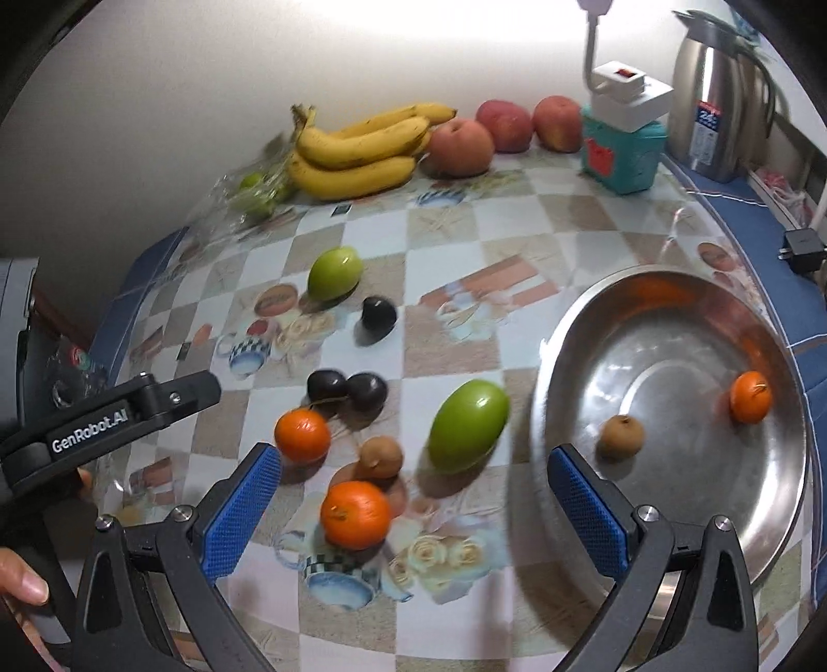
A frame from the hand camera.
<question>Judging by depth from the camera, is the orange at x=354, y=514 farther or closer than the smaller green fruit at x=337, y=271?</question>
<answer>closer</answer>
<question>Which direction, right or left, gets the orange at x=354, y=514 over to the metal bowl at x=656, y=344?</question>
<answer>right</answer>
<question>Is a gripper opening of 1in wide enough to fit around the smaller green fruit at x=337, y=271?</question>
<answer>no</answer>
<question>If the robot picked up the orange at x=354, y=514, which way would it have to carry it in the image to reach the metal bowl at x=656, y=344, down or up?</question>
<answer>up</answer>
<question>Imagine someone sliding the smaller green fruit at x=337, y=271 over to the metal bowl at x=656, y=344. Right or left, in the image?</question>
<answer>right</answer>
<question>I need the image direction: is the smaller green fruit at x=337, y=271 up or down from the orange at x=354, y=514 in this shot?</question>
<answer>up</answer>
